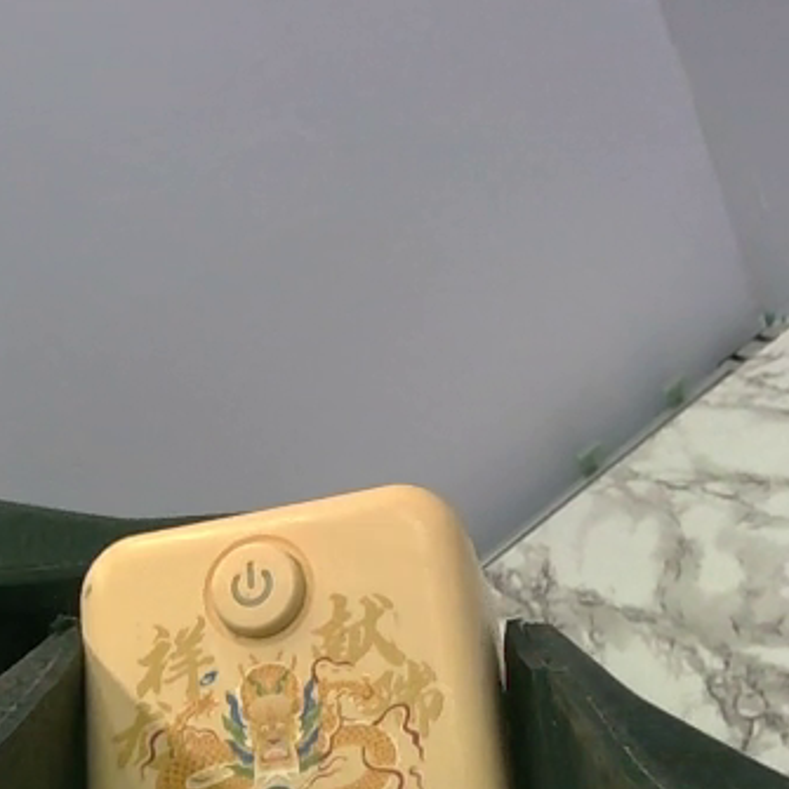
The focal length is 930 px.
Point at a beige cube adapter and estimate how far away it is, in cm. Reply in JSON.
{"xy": [300, 757], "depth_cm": 11.6}
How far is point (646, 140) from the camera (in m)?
0.747
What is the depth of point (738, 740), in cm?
51.6
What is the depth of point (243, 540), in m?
0.128
